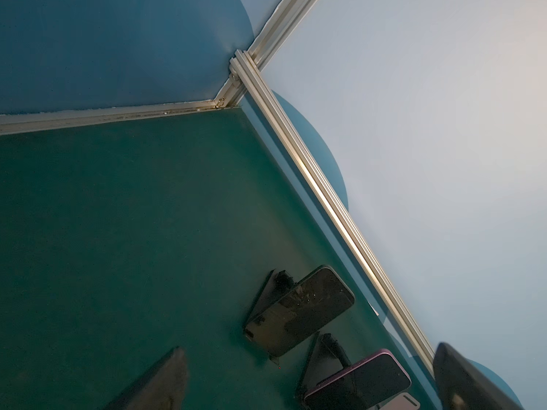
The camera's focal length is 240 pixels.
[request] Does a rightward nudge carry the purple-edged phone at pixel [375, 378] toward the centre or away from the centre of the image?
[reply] away from the centre
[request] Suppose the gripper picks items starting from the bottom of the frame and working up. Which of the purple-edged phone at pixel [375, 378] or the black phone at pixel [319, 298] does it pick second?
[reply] the black phone
